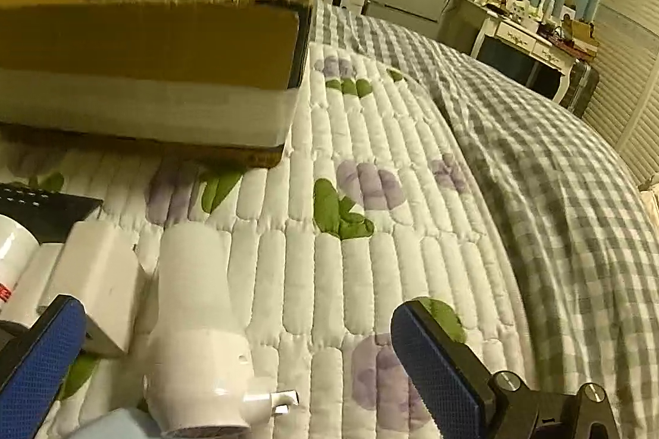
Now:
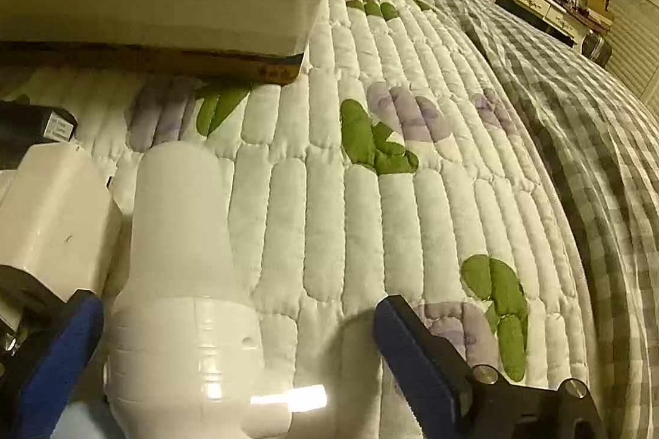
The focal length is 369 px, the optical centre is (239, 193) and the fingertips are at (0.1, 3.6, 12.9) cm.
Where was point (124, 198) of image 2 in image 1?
[147, 260]
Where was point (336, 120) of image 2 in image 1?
[309, 197]
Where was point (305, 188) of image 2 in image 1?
[284, 252]
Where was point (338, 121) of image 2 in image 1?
[311, 197]
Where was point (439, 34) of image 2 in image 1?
[407, 105]
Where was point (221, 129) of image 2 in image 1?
[220, 207]
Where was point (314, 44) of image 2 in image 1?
[295, 128]
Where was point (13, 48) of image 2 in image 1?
[47, 131]
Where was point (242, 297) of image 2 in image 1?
[238, 331]
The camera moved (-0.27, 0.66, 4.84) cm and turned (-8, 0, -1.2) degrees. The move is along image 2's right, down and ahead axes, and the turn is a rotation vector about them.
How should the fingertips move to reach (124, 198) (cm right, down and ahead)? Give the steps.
In image 1: (147, 260)
Lens distortion: small
Corrected for the turn = (147, 260) rotated by (8, 0, 1.2) degrees = (148, 206)
Disparity in x = 148 − 124 = 24 px
Pixels from centre = 148 − 239 = -91 px
Depth = (focal length × move right − pixels from centre × move ahead) ÷ disparity = (369 × (-0.27) − (-91) × 4.84) ÷ 24 = (-99.63 − (-440.44)) ÷ 24 = 340.81 ÷ 24 = 14.2 cm
Right of the camera ≈ -4.6 cm
Down from the camera ≈ 0.2 cm
From the fingertips = (right, down, depth) − fingertips = (-4.6, 0.2, 14.2) − (0.1, 3.6, 12.9) = (-4.7, -3.4, 1.3) cm
Would closing now pinch that exact spot? no
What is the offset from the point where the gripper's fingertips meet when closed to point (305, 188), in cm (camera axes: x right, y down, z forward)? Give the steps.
In image 1: (284, 252)
Lens distortion: small
Corrected for the turn = (284, 252) rotated by (8, 0, 1.2) degrees = (283, 201)
Disparity in x = 283 − 305 = -22 px
Pixels from centre = 283 − 239 = 44 px
Depth = (focal length × move right − pixels from centre × move ahead) ÷ disparity = (369 × (-0.27) − 44 × 4.84) ÷ (-22) = (-99.63 − 212.96) ÷ (-22) = -312.59 ÷ (-22) = 14.2 cm
Right of the camera = (x − centre x) × depth ÷ focal length = (305 − 239) × 14.2 ÷ 369 = 2.5 cm
Down from the camera = (y − centre y) × depth ÷ focal length = (188 − 193) × 14.2 ÷ 369 = -0.2 cm
From the fingertips = (right, down, depth) − fingertips = (2.5, -0.2, 14.2) − (0.1, 3.6, 12.9) = (2.4, -3.8, 1.3) cm
Would closing now pinch that exact spot? no
